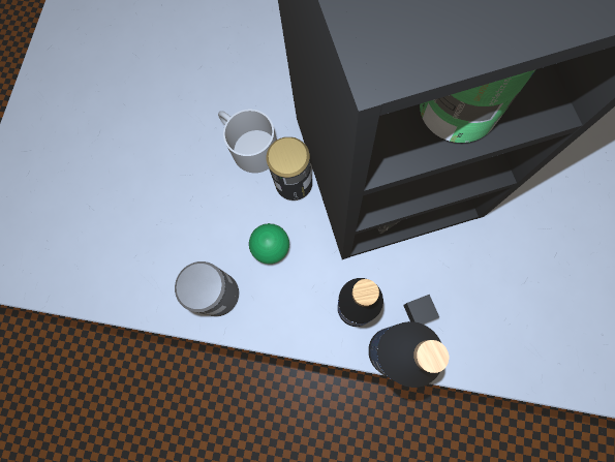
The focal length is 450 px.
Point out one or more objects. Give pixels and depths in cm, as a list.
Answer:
- cube [421,310]: 69.6 cm
- can [290,167]: 67.5 cm
- bottle [363,298]: 51.4 cm
- mug [248,139]: 81.9 cm

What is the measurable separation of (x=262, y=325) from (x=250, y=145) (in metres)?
0.32

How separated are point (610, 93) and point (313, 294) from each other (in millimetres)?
491

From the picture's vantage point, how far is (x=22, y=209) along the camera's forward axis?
32.03 inches

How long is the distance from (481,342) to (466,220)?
198mm

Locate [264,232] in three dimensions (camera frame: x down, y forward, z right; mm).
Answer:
(2, 713, -69)

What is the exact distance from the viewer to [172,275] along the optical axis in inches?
30.28

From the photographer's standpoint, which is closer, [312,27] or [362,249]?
[312,27]

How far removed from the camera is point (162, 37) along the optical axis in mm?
887

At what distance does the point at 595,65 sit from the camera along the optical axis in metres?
0.40

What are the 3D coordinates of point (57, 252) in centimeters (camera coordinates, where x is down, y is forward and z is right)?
(3.8, 79.0, -43.8)

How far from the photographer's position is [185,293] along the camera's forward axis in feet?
2.13

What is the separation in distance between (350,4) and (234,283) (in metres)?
0.51

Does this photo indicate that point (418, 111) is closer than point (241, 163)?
Yes

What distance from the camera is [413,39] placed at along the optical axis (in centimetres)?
28.7

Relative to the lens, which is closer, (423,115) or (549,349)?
(423,115)

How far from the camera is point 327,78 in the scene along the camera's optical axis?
0.35 metres

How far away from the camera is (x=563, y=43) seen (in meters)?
0.28
